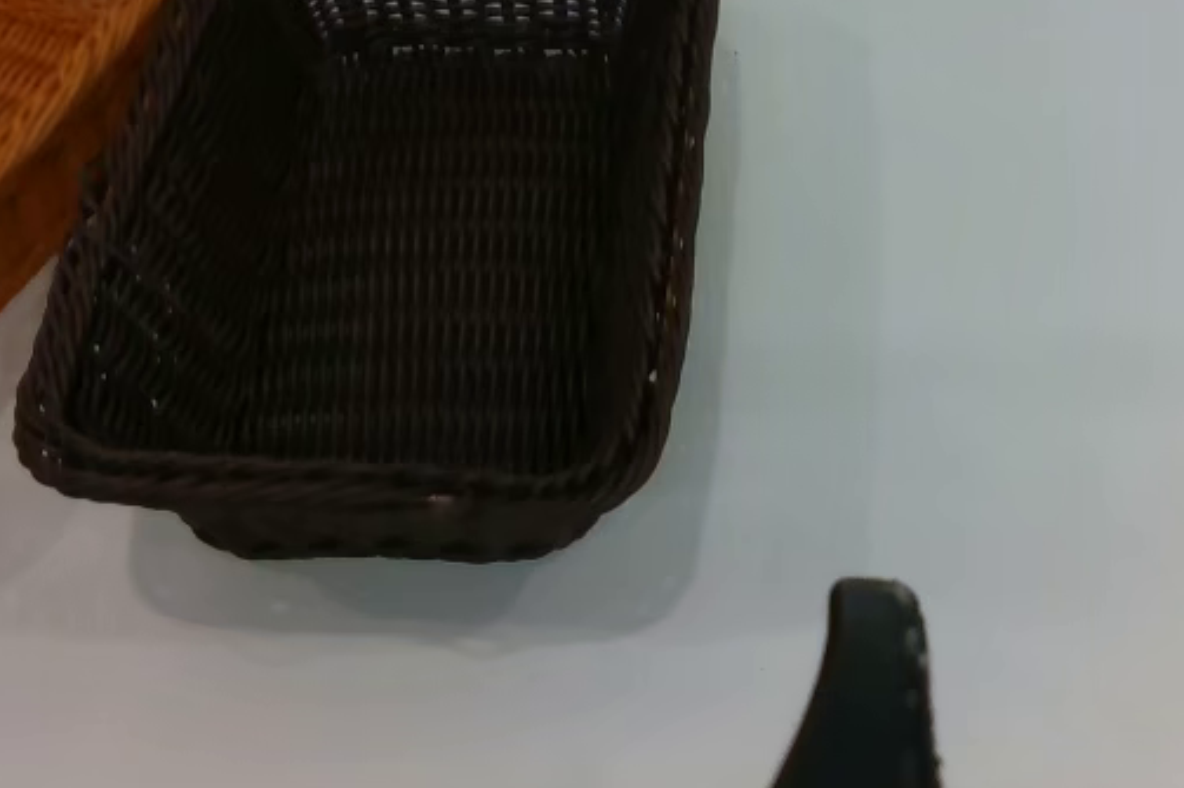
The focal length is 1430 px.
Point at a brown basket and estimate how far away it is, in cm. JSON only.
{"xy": [368, 311], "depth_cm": 56.9}
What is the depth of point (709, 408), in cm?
54.6
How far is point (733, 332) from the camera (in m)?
0.564
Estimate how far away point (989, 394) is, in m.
0.546
